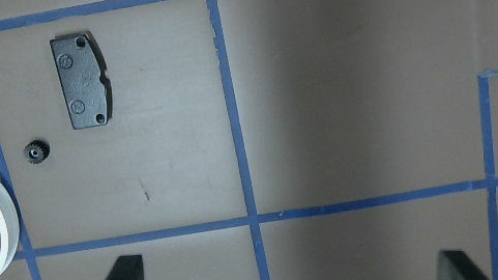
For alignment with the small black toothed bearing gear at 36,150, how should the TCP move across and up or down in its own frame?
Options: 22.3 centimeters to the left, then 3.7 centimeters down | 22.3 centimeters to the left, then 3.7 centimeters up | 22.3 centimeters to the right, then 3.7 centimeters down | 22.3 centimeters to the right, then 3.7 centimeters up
22.3 centimeters to the left, then 3.7 centimeters down
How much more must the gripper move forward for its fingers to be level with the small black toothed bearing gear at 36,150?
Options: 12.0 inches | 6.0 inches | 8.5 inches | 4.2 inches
12.0 inches
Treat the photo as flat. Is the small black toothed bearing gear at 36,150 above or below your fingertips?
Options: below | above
above
